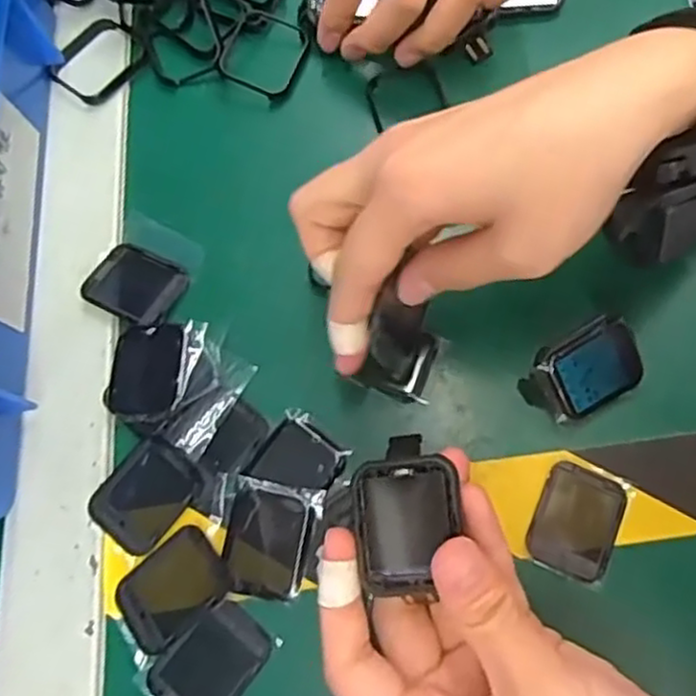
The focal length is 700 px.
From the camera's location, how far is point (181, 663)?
0.940ft

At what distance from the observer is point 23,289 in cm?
31.9

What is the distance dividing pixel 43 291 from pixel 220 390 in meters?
0.092

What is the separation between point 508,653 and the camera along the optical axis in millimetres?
212

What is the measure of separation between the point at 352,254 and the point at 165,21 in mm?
214

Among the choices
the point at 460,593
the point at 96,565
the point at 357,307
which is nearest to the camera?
the point at 460,593

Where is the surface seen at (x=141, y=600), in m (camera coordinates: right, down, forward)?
(-0.077, 0.095, 0.296)

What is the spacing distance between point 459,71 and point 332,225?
5.77 inches

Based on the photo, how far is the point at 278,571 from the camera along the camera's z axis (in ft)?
0.964

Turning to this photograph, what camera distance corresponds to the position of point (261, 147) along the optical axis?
346 millimetres

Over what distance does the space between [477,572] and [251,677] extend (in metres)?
0.112

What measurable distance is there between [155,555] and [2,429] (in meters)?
0.080

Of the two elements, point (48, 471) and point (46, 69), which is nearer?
point (48, 471)

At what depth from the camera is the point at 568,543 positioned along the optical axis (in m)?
0.283

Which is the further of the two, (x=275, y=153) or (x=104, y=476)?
(x=275, y=153)

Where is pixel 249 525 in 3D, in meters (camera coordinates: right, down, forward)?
(-0.037, 0.069, 0.298)

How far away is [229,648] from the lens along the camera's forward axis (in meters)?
0.287

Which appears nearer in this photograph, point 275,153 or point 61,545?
point 61,545

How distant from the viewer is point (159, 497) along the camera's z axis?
0.999 feet

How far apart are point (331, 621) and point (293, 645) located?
54mm

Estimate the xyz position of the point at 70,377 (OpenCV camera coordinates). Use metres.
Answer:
(-0.116, 0.010, 0.321)

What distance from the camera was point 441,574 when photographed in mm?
217

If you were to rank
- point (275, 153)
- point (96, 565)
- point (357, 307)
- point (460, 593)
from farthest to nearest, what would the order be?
point (275, 153)
point (96, 565)
point (357, 307)
point (460, 593)
